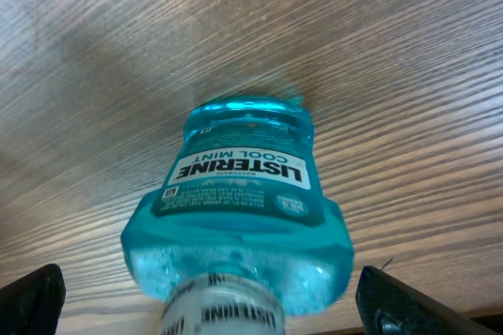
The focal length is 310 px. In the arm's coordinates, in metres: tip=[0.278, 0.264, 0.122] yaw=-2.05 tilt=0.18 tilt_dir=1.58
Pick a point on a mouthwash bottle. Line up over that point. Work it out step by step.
Mouthwash bottle: pixel (237, 243)
Where the gripper would land: (241, 125)
Offset right in the image ~ 0.008 m
Offset up in the image ~ 0.017 m (as if seen from straight overhead; perspective puts the point's pixel below the landing spot)
Image right, in the arm's axes = (cos(yaw), sin(yaw)) = (cos(-2.05), sin(-2.05)) = (-0.461, -0.887)
Image up, in the arm's axes = (-sin(yaw), cos(yaw)) = (0.887, -0.461)
Move = offset right * image right + offset up * image up = 0.008 * (-0.461, -0.887) + 0.017 * (0.887, -0.461) = (0.011, -0.015) m
Target = tip + move = (0.278, 0.264) + (0.011, -0.015) = (0.289, 0.249) m
Distance to move = sqrt(0.011**2 + (-0.015)**2) = 0.019 m
Lined up before moving (within 0.02 m)? 0.019 < 0.02, so yes
